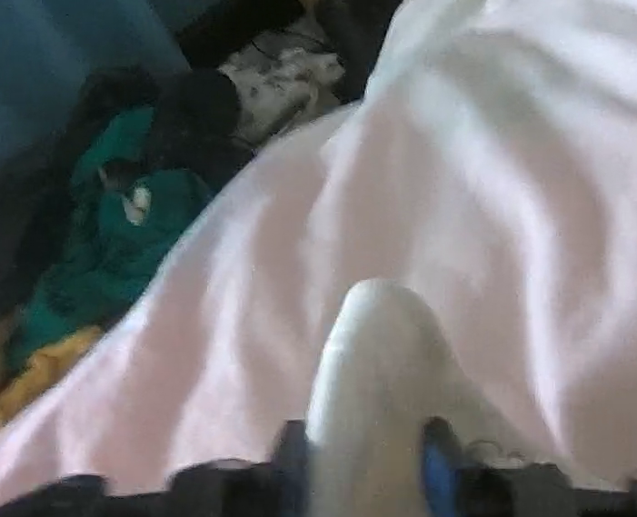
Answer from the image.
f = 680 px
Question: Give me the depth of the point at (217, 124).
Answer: 923 millimeters

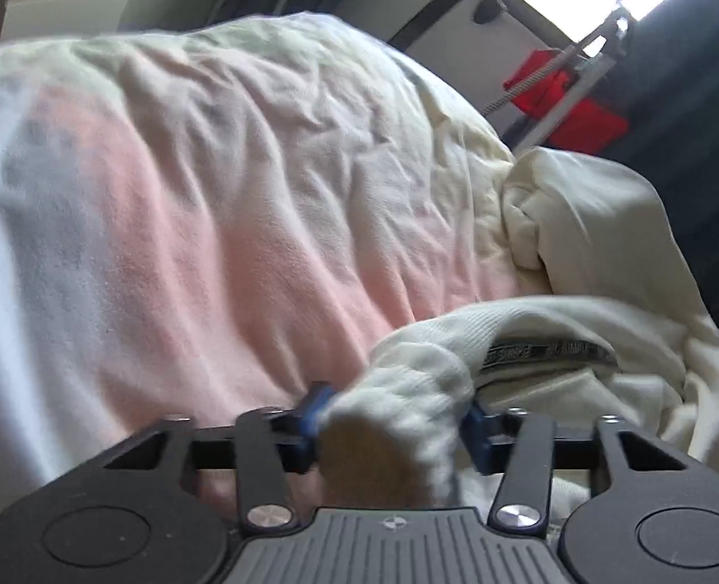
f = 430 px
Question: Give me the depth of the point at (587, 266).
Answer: 345 millimeters

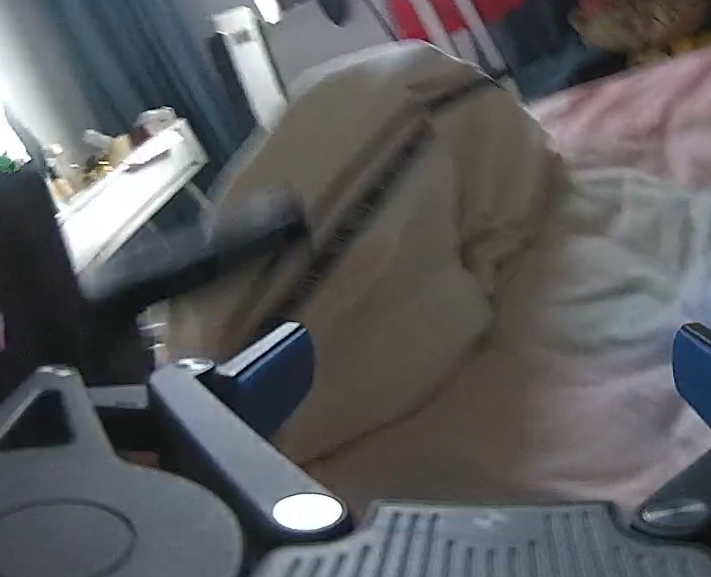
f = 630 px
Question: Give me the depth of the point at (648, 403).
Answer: 290 millimeters

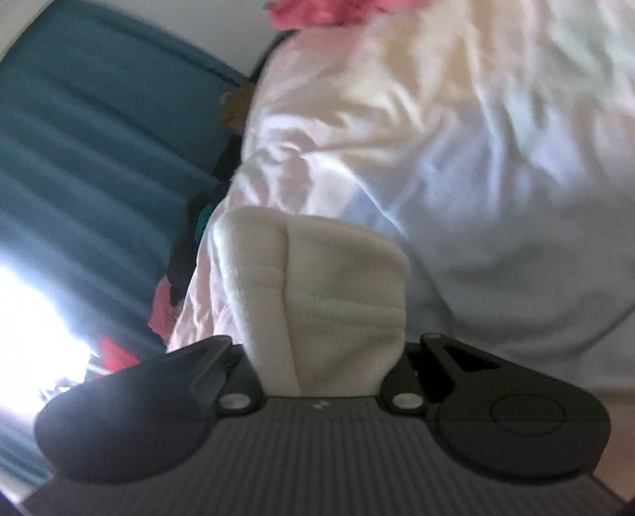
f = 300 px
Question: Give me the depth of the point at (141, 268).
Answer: 1274 millimeters

